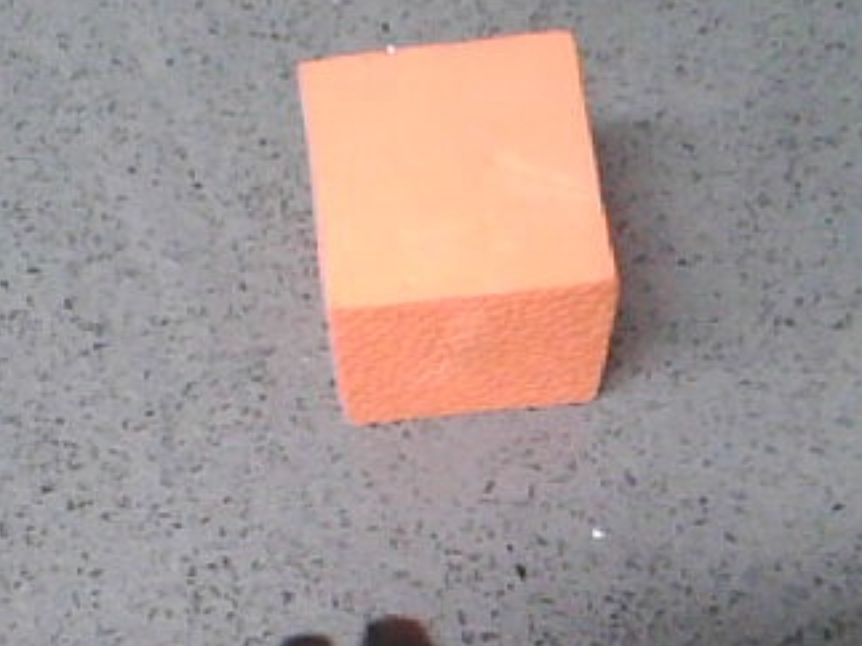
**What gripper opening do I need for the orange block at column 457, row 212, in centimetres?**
Approximately 5.7 cm.

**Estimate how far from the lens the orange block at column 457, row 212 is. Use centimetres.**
Approximately 26.4 cm.

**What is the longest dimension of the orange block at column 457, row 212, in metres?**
Approximately 0.082 m.

